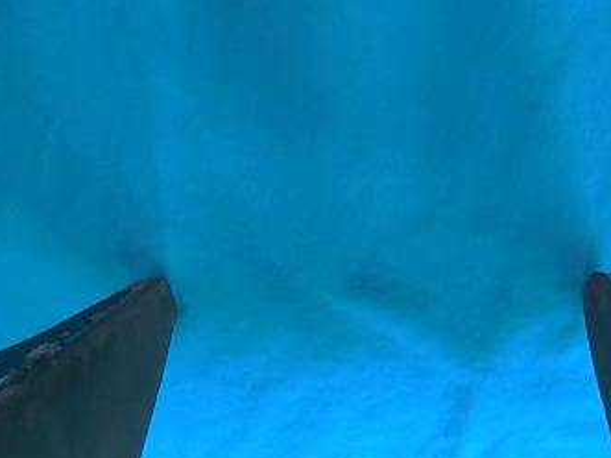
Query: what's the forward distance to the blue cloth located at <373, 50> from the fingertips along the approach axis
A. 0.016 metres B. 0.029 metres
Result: A
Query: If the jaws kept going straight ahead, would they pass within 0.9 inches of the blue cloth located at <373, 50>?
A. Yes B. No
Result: B
